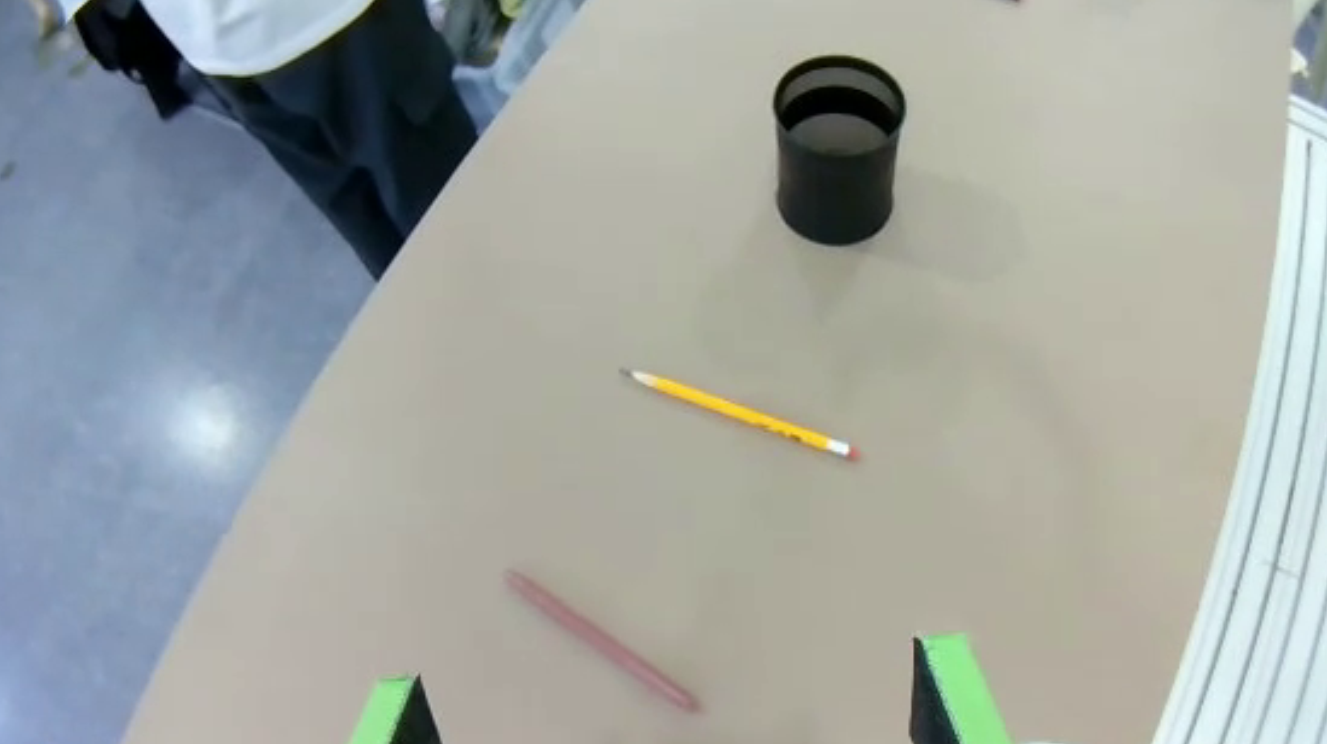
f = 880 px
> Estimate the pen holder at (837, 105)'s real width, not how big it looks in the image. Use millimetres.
About 71 mm
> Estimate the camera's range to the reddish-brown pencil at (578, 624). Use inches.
About 20.2 in
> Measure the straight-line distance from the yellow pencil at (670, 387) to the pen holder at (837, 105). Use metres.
About 0.216 m
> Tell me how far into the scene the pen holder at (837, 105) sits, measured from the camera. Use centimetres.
About 53.8 cm
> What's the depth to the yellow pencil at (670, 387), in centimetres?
About 56.0 cm
